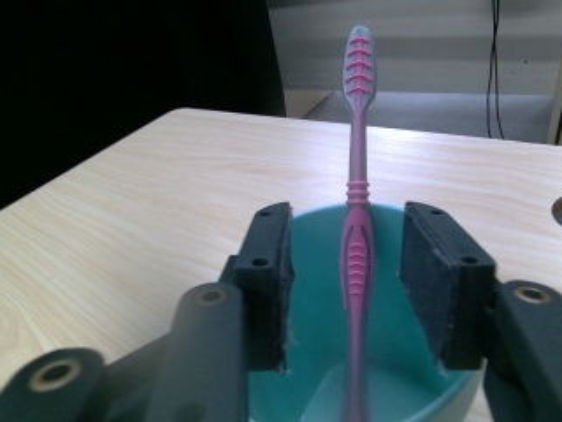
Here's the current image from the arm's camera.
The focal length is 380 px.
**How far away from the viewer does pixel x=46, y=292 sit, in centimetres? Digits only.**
31.9

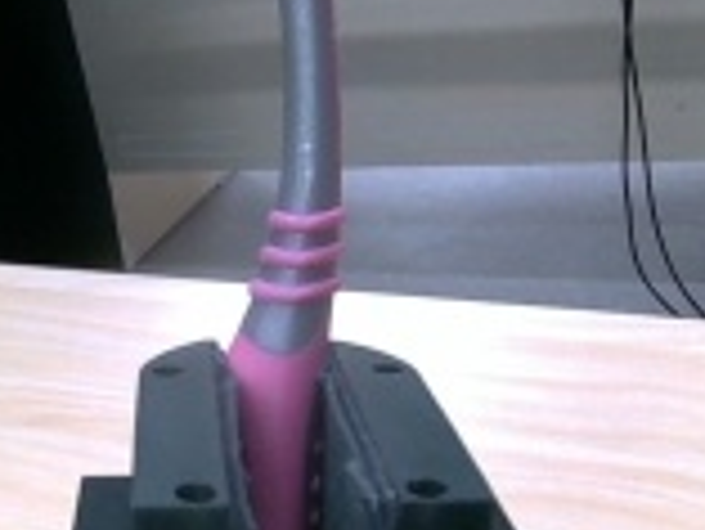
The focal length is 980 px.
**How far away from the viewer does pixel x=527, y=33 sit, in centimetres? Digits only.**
135.7

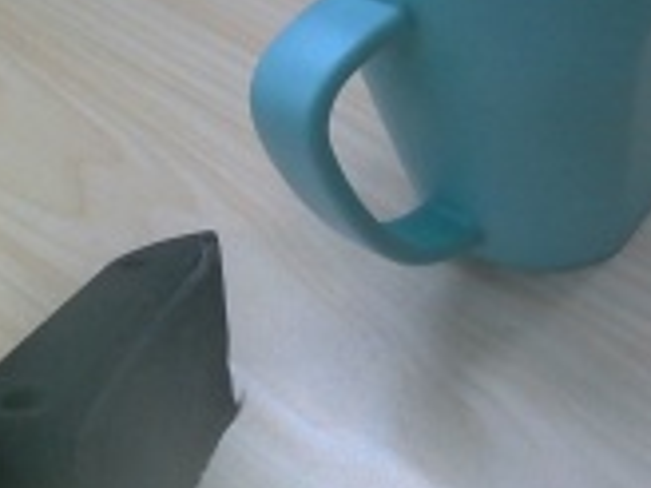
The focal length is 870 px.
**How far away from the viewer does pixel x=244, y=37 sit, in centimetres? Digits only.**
31.5

